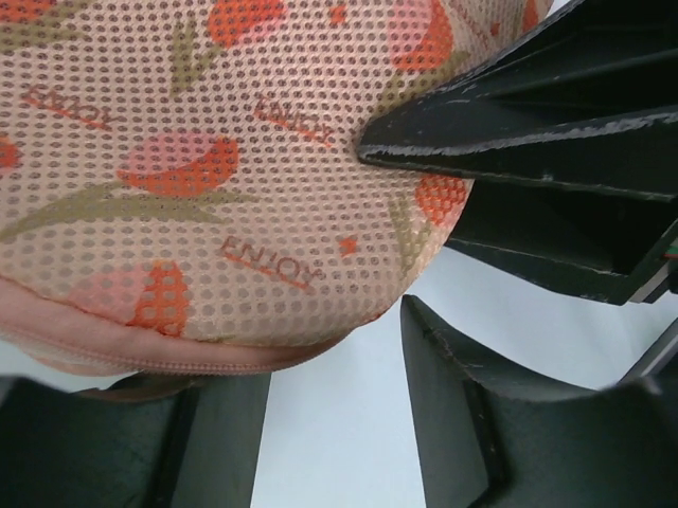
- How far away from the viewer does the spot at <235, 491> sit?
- Around 3.5 inches
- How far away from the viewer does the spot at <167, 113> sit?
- Around 3.9 inches
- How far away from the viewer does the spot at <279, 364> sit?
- Around 3.4 inches
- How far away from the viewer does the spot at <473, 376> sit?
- Around 3.0 inches
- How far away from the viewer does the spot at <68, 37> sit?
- Around 3.8 inches
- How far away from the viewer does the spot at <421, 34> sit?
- Around 4.4 inches
